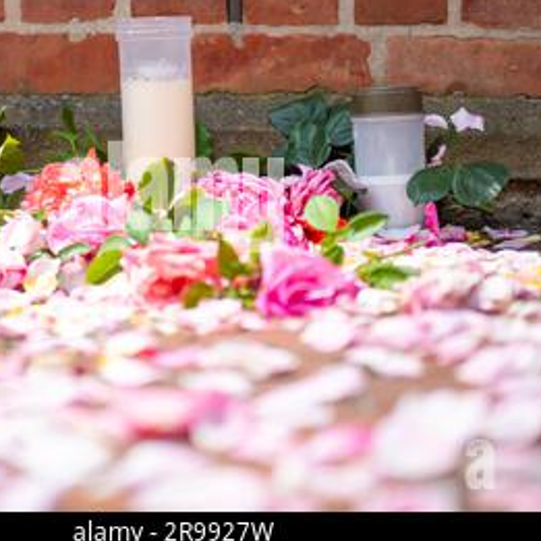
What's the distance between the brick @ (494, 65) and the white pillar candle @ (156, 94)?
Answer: approximately 0.46 m
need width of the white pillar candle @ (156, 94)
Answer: approximately 0.07 m
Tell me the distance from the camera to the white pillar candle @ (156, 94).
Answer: approximately 1.76 m
